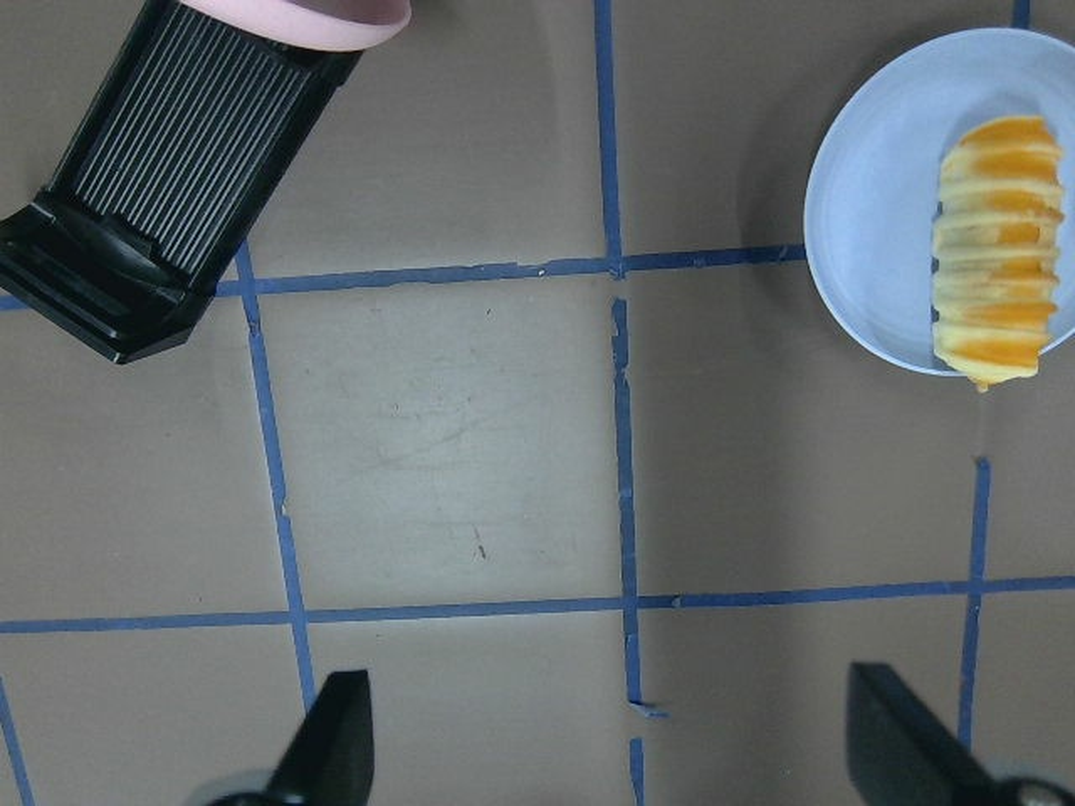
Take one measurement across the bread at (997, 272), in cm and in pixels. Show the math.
Physical size ~ 15.0 cm
Edges: (997, 118), (997, 383)
Size in the image = 383 - 118 = 265 px
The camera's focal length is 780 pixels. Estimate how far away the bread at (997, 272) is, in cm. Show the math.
Distance from the camera = focal length * physical size / size in the image = 780 * 15.0 / 265 = 44.2 cm
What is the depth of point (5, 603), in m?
0.571
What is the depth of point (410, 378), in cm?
52.0
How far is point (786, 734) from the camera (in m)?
0.578
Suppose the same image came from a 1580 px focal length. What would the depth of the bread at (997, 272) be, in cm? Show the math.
Distance from the camera = focal length * physical size / size in the image = 1580 * 15.0 / 265 = 89.4 cm
